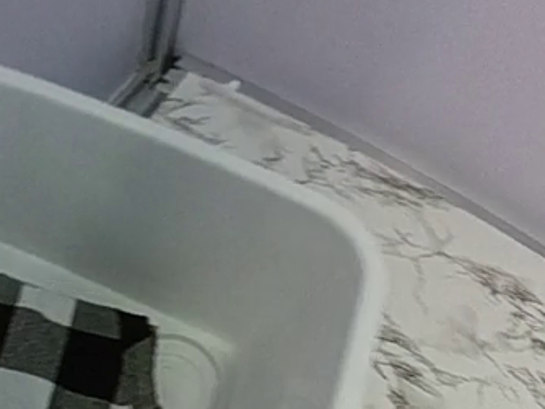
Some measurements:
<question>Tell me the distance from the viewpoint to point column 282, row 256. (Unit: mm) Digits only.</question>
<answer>293</answer>
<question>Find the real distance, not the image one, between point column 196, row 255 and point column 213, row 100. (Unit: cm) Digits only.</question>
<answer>26.8</answer>
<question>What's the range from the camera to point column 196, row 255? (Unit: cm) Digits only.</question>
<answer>31.6</answer>
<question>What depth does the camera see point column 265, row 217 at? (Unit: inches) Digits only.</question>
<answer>11.0</answer>
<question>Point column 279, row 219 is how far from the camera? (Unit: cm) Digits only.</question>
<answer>27.7</answer>
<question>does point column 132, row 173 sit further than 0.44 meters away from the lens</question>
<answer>no</answer>
